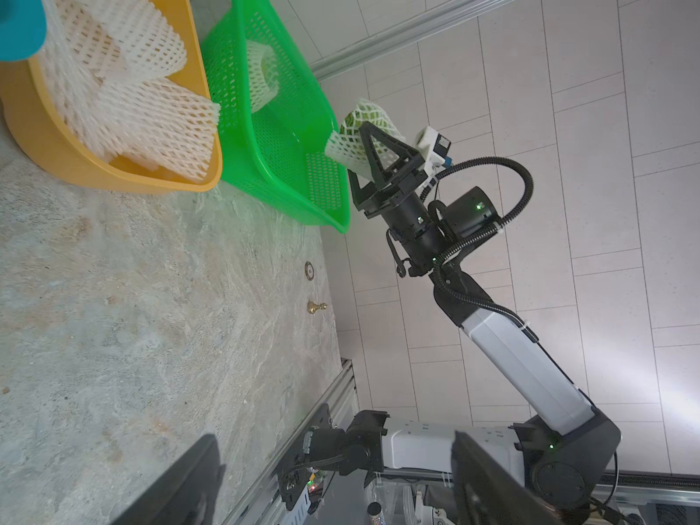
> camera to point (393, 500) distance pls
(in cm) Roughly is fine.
80 cm
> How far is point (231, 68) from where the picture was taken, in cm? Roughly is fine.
35 cm
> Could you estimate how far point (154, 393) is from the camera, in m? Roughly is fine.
0.27 m
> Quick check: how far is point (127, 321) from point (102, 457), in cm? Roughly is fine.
10 cm
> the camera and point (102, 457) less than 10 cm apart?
No
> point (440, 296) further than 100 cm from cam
No
